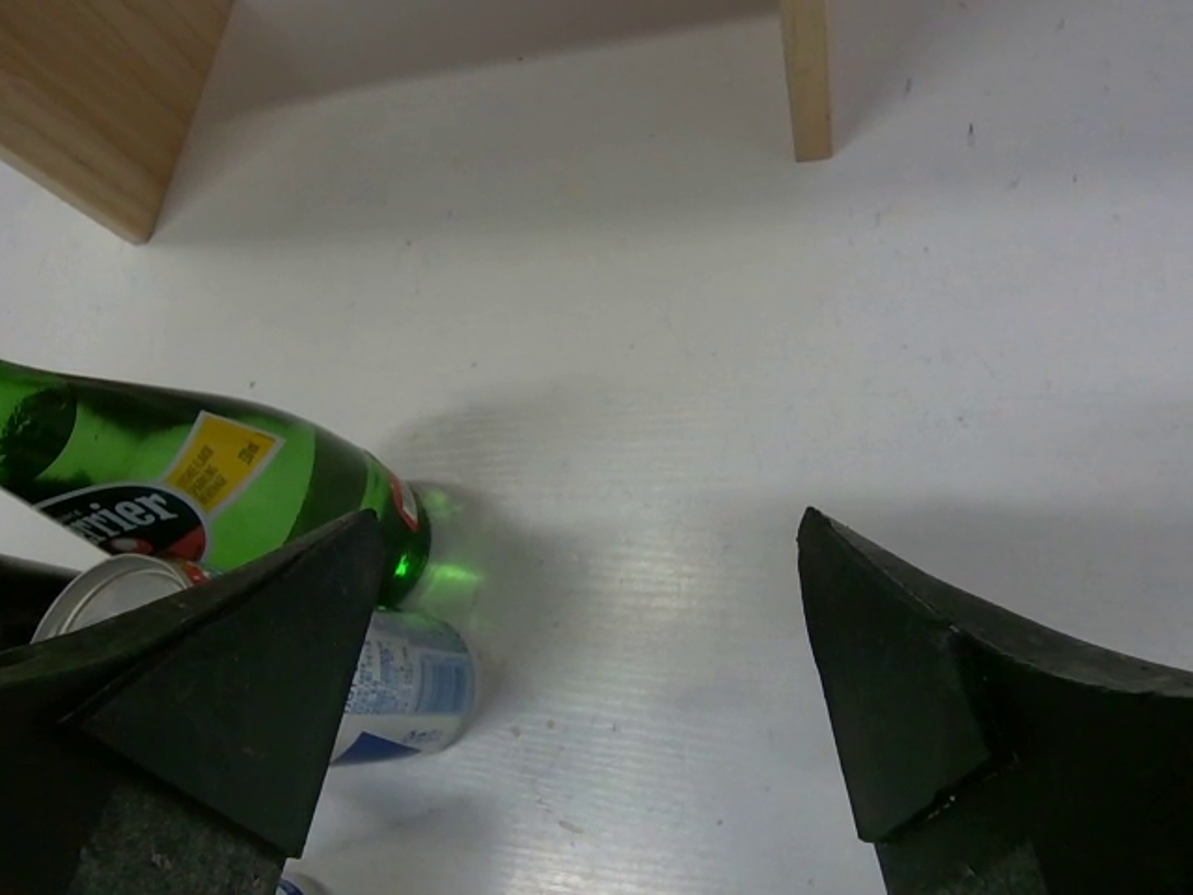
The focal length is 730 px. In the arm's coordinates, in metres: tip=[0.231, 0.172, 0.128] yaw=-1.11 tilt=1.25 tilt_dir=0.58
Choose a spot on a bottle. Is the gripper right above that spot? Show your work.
Bottle: pixel (209, 480)
Where the gripper would land: (712, 613)
Offset right in the image ≈ -0.115 m
Offset up in the image ≈ 0.025 m
Image right, in the arm's axes = (cos(yaw), sin(yaw)) = (cos(-1.11), sin(-1.11)) = (0.445, -0.896)
Image up, in the arm's axes = (-sin(yaw), cos(yaw)) = (0.896, 0.445)
Move = offset right × image right + offset up × image up = -0.115 × (0.445, -0.896) + 0.025 × (0.896, 0.445) = (-0.029, 0.114) m
Target = tip + move = (0.231, 0.172) + (-0.029, 0.114) = (0.202, 0.286) m
Length of the move = √((-0.029)² + 0.114²) = 0.118 m
Lined up (within 0.02 m)? 0.118 ≥ 0.02, so no
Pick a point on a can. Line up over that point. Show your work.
Can: pixel (412, 694)
Where the gripper would land: (712, 613)
Offset right in the image ≈ -0.088 m
Offset up in the image ≈ -0.029 m
Image right, in the arm's axes = (cos(yaw), sin(yaw)) = (cos(-1.11), sin(-1.11)) = (0.445, -0.896)
Image up, in the arm's axes = (-sin(yaw), cos(yaw)) = (0.896, 0.445)
Move = offset right × image right + offset up × image up = -0.088 × (0.445, -0.896) + (-0.029) × (0.896, 0.445) = (-0.065, 0.066) m
Target = tip + move = (0.231, 0.172) + (-0.065, 0.066) = (0.166, 0.238) m
Length of the move = √((-0.065)² + 0.066²) = 0.093 m
Lined up already (within 0.02 m)? 0.093 ≥ 0.02, so no
